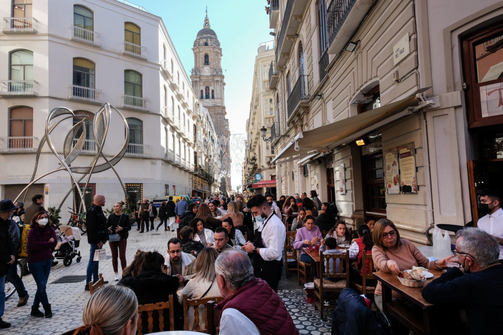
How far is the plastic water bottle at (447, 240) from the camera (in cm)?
437.1
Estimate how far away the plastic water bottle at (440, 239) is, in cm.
441.8
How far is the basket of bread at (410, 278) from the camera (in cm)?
302.9
